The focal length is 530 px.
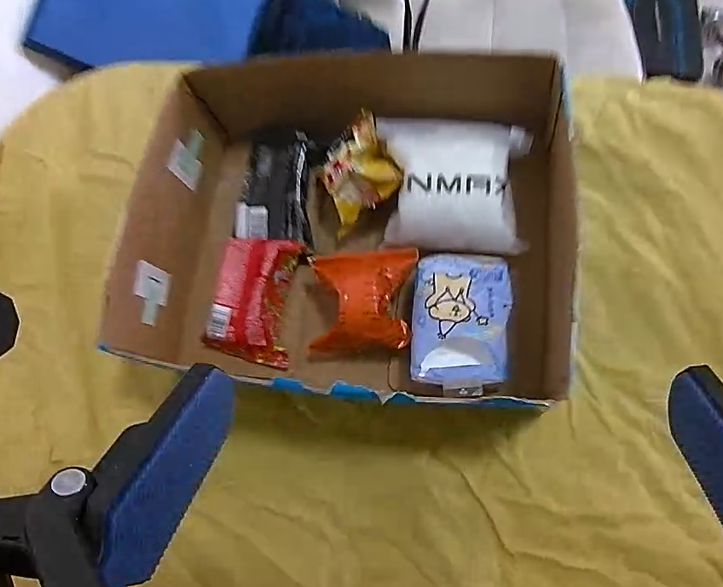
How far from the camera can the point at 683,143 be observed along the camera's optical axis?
398mm

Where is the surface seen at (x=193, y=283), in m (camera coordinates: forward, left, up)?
(0.485, 0.161, 0.006)

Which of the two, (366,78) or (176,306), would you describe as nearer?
(366,78)

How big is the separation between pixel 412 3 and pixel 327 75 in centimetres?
72.0

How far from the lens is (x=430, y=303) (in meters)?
0.377

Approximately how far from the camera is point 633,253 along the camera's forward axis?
38.9cm

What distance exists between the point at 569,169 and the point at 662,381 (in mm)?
184

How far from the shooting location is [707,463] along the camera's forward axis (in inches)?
3.45

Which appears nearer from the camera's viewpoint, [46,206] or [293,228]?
[293,228]

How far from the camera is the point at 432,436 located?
39.2cm

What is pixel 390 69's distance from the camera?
1.282 ft

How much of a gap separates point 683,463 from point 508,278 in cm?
20.2

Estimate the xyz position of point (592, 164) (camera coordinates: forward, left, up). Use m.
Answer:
(0.416, -0.201, 0.111)

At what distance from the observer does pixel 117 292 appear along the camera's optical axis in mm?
393

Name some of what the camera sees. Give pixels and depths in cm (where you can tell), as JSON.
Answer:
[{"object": "open cardboard box", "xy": [560, 221]}, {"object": "light blue tissue pack", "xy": [459, 314], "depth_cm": 37.1}, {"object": "red packet", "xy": [245, 302], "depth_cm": 42.4}, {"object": "orange bag", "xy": [364, 302], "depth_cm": 38.4}]

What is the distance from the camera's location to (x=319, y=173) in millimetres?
443

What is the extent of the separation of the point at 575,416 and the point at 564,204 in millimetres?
160

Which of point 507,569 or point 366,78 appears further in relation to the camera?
point 366,78
